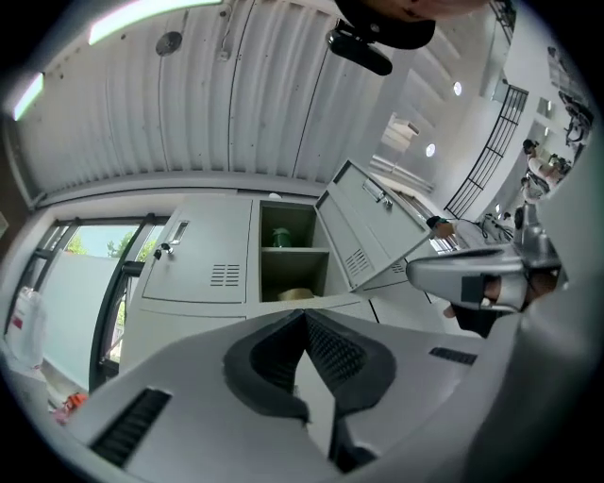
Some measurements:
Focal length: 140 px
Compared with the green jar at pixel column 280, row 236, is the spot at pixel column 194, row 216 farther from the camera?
nope

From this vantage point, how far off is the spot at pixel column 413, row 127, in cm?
282.7 centimetres

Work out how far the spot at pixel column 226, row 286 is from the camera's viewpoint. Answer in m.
0.302 metres

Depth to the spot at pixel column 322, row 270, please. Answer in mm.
579 millimetres

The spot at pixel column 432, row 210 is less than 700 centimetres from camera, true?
yep

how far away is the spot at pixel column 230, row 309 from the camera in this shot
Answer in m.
0.270 metres

